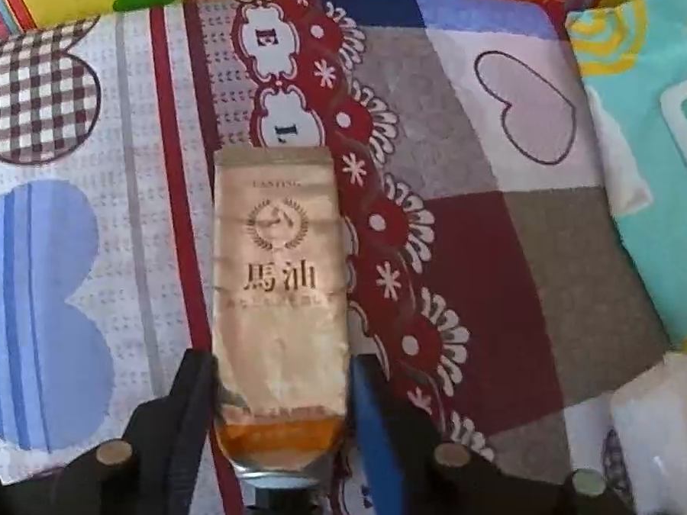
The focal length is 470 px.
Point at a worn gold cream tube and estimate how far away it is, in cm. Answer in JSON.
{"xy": [278, 274], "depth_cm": 13.2}
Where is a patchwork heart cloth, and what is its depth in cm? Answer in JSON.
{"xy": [22, 152], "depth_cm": 14.6}
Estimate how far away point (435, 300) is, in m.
0.14
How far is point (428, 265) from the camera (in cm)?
14.2
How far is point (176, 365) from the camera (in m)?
0.13
